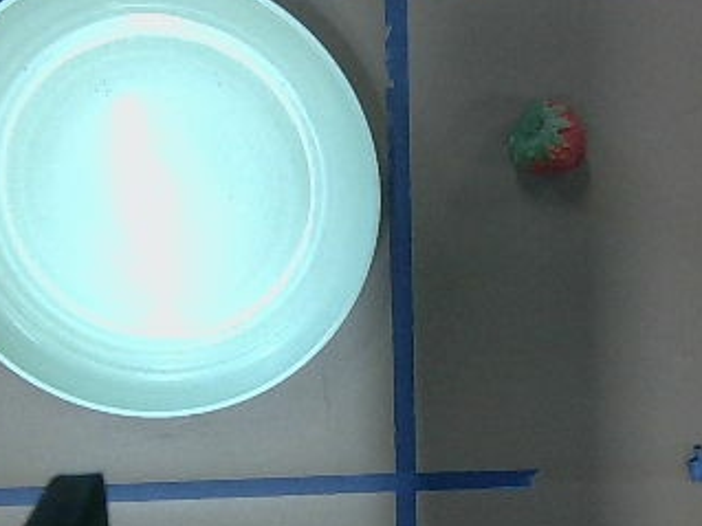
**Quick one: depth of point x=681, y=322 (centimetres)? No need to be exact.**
I'd say 48 cm.

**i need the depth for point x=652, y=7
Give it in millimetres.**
It's 437 mm away.

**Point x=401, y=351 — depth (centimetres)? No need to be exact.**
Approximately 48 cm.

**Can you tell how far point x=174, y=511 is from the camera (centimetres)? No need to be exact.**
Roughly 51 cm from the viewpoint.

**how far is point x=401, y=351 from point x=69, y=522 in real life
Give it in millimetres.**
Estimated: 360 mm.

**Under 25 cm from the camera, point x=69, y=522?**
yes

